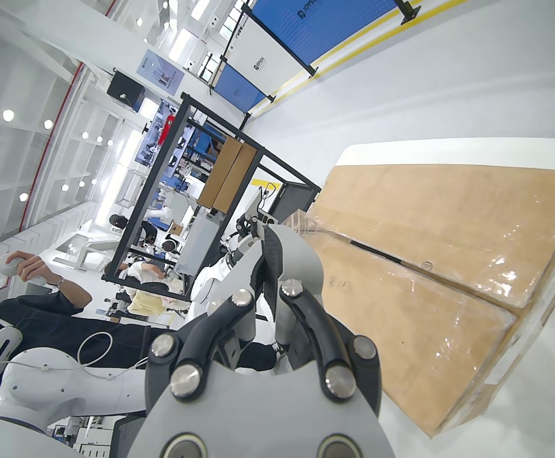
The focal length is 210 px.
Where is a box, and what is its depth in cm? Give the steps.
Position in the image: (230, 152)
Opposite edges: (203, 206), (235, 140)
Span in pixels = sqrt((235 - 203)**2 + (206 - 140)**2) = 73 px
True span ~ 29.4 cm
Depth = focal length * true span / span in pixels = 210 * 29.4 / 73 = 84.6 cm
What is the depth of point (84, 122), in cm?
380.5
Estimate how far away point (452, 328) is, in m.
0.165
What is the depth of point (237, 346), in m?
0.082
